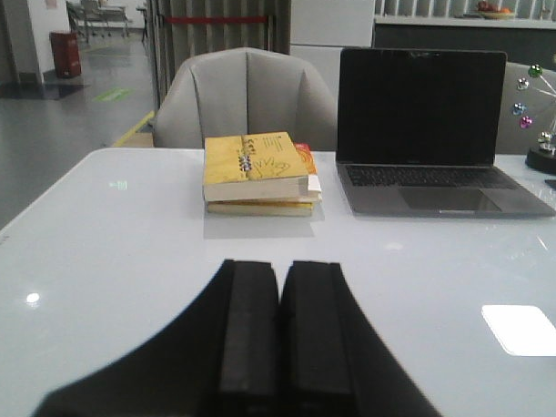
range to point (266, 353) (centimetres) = 8.1
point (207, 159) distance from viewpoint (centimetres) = 68.7
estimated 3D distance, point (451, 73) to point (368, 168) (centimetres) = 22.5
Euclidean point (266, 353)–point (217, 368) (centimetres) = 1.0
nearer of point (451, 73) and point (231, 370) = point (231, 370)
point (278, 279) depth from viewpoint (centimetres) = 51.3
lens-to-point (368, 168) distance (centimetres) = 81.0
